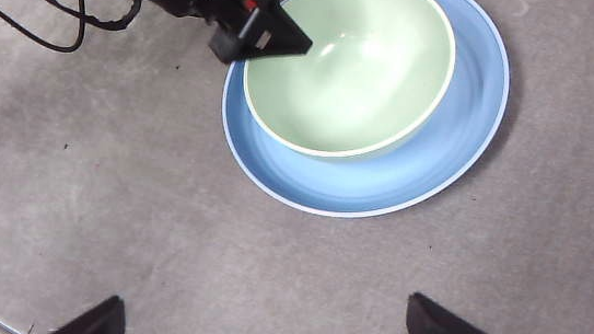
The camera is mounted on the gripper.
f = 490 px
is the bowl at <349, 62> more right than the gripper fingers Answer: Yes.
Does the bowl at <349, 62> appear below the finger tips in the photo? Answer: No.
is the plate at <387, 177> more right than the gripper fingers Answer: Yes.
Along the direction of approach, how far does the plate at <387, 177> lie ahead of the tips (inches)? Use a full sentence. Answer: Looking down the gripper's axis, the fingertips are behind the plate at <387, 177> by 8.6in.
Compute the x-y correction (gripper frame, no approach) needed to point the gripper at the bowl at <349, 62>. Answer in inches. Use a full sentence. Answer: Aligning the claw with the bowl at <349, 62> in the gripper's frame takes 2.6in to the right and 1.1in up.
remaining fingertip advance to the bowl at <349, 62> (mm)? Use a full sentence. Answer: The approach-axis offset between the TCP and the bowl at <349, 62> is 292mm.
